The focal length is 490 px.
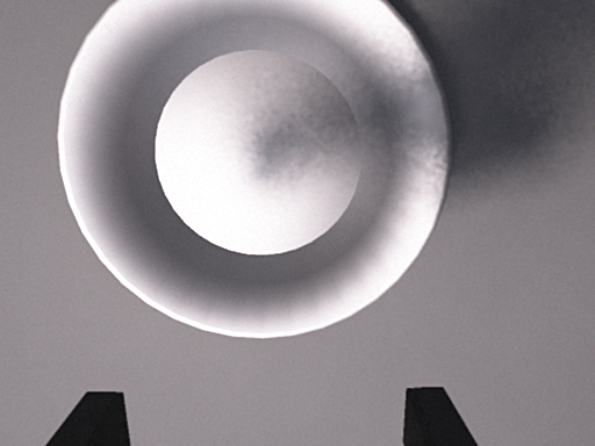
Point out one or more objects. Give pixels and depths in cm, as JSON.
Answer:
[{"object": "plate", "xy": [256, 157], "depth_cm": 25.4}]

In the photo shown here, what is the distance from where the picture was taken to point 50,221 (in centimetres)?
27.1

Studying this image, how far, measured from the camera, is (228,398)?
30.8 centimetres

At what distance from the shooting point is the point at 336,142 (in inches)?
9.87

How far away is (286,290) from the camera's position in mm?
268

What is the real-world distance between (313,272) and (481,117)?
11.9cm

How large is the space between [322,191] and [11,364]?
22.1cm

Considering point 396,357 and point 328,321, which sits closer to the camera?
point 328,321

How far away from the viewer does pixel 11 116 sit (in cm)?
25.3

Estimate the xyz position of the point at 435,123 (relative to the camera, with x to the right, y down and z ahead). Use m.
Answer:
(0.064, -0.047, 0.229)

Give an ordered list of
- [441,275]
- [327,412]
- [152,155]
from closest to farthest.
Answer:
1. [152,155]
2. [441,275]
3. [327,412]

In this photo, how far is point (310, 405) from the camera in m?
0.31

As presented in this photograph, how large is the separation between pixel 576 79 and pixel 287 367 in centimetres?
22.3

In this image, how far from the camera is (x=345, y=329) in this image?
0.952 feet

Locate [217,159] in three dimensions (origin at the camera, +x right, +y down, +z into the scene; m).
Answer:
(-0.041, -0.033, 0.255)

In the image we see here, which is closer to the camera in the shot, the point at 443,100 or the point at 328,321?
the point at 443,100

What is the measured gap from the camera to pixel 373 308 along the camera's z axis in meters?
0.28

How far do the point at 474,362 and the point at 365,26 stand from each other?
204 millimetres
